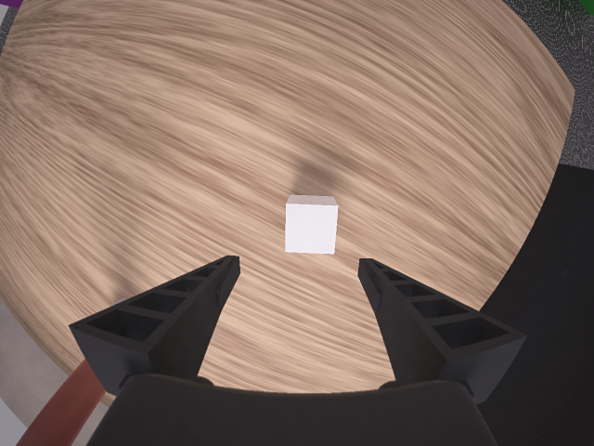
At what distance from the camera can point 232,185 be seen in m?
0.22

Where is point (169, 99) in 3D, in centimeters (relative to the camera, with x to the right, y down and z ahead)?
(-12.6, -12.2, 19.5)

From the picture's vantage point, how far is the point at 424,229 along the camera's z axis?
8.65 inches

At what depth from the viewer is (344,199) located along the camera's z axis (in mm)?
216

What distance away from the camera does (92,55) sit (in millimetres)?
176

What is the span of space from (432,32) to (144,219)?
363 millimetres

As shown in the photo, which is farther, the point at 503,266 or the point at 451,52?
the point at 503,266

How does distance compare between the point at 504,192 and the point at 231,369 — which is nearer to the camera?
the point at 504,192

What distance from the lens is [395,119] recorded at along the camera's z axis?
19.2 cm

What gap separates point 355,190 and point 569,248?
0.51m

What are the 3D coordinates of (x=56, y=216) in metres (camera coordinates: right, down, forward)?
(-0.372, -0.009, 0.242)

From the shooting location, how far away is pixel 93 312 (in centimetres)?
28.9

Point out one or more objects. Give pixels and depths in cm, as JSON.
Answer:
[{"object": "cube", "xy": [311, 224], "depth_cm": 18.4}]

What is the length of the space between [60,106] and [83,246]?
0.678 feet

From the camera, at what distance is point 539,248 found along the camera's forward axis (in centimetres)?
34.6

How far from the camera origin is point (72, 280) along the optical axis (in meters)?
0.27

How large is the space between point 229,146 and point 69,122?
0.25 meters

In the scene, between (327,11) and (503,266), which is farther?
(503,266)
